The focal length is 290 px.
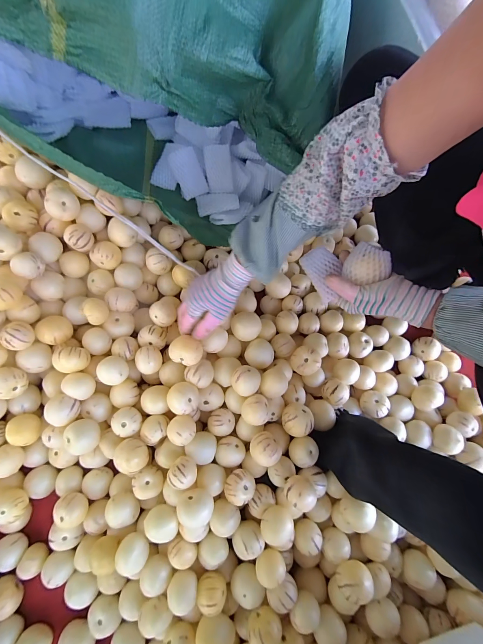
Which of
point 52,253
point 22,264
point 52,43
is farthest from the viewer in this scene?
point 52,253

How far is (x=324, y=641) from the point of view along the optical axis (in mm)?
427

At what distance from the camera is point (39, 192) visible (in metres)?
0.515

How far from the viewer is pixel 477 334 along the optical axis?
33.5 centimetres

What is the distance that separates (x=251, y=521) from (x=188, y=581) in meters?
0.124

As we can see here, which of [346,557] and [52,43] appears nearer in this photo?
[52,43]

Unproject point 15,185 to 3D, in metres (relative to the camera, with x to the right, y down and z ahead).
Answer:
(-0.400, -0.242, 0.510)

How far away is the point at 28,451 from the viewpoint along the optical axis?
0.502m

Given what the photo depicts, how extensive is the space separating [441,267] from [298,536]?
0.534 metres

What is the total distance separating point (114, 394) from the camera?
501 mm

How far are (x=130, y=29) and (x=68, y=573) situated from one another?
0.767m

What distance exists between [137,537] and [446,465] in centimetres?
46.0

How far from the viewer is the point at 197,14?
378 mm

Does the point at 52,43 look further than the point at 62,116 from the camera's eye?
No

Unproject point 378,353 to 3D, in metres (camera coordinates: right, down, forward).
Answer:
(0.287, 0.065, 0.604)

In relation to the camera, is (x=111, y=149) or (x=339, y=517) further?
(x=111, y=149)

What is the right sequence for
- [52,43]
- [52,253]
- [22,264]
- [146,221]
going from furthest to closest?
1. [146,221]
2. [52,253]
3. [22,264]
4. [52,43]

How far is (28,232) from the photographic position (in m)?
0.501

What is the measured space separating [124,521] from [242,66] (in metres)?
0.726

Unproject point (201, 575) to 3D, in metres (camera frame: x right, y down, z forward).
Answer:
(-0.065, 0.412, 0.468)

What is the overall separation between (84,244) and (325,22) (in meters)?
0.499

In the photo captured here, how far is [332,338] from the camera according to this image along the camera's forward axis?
582mm

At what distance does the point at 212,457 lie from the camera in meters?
0.481
